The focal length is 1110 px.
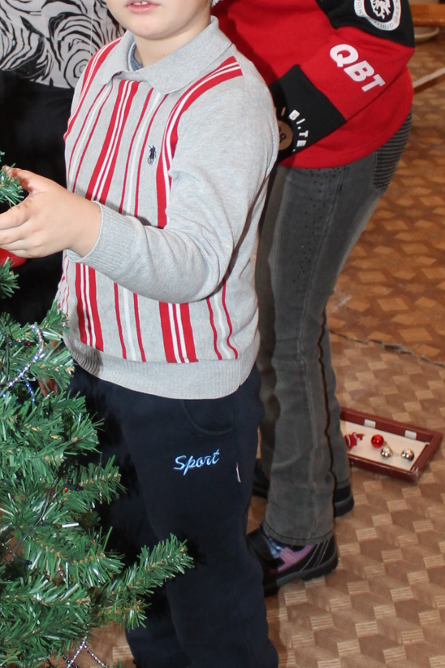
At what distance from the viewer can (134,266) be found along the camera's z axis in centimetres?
95

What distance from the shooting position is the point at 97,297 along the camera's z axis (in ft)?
3.86

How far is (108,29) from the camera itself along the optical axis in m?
1.91

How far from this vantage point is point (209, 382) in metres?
1.19

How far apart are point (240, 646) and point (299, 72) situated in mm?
700

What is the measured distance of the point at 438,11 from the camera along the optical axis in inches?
163

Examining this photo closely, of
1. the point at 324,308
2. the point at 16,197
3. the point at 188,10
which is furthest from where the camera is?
the point at 324,308

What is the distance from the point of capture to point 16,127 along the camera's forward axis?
2.00 m

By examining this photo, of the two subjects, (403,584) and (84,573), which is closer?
(84,573)

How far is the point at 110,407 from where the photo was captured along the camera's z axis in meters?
1.24

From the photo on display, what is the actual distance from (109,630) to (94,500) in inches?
32.3

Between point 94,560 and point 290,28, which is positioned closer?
point 94,560

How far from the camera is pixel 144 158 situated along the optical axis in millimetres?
1100

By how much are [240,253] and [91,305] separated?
6.6 inches

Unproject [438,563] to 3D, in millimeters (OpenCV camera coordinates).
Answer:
(370, 392, 2029)

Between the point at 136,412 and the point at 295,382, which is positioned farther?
the point at 295,382

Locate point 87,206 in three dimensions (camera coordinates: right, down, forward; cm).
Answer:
(-11, -11, 91)

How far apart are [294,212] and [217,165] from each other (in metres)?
0.59

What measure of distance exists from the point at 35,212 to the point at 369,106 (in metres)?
0.77

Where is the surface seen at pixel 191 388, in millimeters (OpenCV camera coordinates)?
(-34, 56, 1191)

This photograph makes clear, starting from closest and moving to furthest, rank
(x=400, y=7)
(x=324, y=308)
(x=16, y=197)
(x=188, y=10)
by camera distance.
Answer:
(x=16, y=197) → (x=188, y=10) → (x=400, y=7) → (x=324, y=308)

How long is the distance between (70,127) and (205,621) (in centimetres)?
59

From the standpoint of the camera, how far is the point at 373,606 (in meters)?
1.93
